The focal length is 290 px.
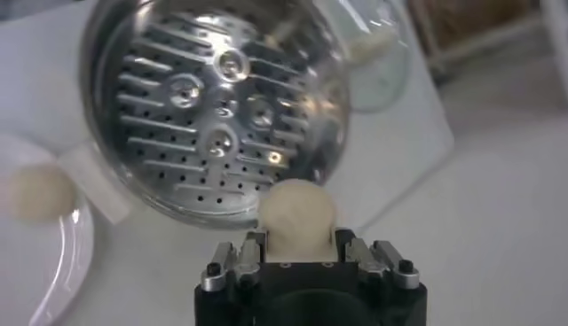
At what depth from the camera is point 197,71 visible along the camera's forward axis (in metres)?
0.378

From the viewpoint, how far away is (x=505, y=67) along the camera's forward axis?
37.16 inches

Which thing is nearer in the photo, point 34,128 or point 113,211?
point 113,211

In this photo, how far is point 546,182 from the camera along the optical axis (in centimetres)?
51.1

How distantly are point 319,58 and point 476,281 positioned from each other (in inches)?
15.83

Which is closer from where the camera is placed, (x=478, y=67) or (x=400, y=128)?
(x=400, y=128)

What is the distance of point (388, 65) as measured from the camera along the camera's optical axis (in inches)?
27.97

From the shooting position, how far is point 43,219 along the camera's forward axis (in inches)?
15.98

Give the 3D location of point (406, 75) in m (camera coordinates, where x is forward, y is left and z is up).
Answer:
(0.749, -0.308, 0.238)

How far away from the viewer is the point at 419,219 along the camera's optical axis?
1.911 feet

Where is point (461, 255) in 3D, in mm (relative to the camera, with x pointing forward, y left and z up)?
(471, -285, -142)

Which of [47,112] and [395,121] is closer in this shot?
[47,112]

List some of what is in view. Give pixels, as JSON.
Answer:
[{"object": "bun", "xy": [300, 213]}]

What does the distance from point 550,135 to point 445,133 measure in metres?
0.239

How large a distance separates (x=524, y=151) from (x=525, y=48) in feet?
2.079

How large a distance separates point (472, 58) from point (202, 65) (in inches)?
46.77

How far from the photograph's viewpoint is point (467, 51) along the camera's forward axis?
1251mm

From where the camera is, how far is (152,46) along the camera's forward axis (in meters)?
0.354
